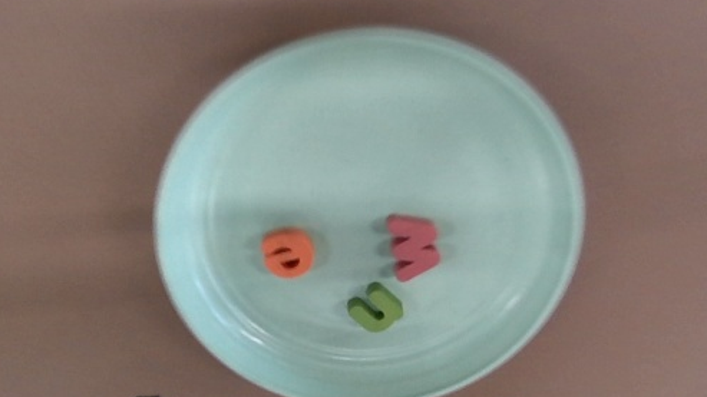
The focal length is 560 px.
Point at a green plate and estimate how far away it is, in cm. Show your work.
Location: (366, 93)
Edge pixels: (154, 219), (584, 219)
Apparent size = 584 - 154 = 430 px
Actual size ≈ 20.1 cm
Depth = focal length × actual size / apparent size = 560 × 20.1 / 430 = 26.2 cm
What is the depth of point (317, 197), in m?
0.275
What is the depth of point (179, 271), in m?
0.267
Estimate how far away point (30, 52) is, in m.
0.244
